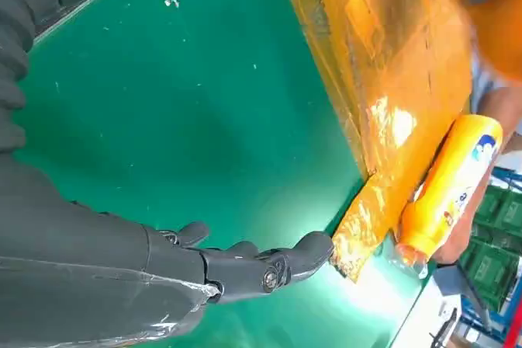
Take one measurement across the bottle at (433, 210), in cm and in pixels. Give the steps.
Actual size ≈ 28.9 cm
Edges: (403, 263), (487, 117)
Size in the image = √((487 - 403)² + (263 - 117)²) = 168 px
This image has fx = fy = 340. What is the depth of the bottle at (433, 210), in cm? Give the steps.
Depth = focal length · actual size / size in the image = 340 · 28.9 / 168 = 58.5 cm
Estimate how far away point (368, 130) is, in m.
0.43
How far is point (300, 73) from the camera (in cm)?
32.6
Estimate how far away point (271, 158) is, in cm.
32.7
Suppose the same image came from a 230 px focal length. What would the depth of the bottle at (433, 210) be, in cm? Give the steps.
Depth = focal length · actual size / size in the image = 230 · 28.9 / 168 = 39.6 cm
